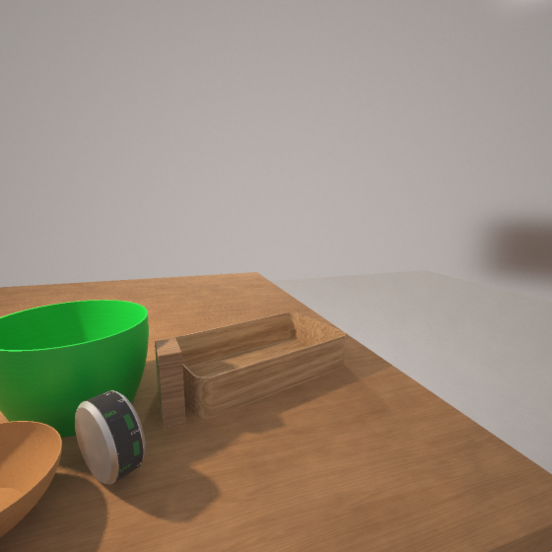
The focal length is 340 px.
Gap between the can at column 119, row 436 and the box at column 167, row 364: 5.7 cm
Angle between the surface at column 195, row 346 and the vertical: 0 deg
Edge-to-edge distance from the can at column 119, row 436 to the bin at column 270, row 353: 9.9 cm
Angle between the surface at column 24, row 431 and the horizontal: 73 deg
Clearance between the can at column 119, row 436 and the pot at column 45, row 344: 2.6 cm
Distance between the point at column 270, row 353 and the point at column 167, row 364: 26.3 cm
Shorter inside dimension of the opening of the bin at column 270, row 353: 15.5 cm
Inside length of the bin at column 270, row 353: 27.5 cm
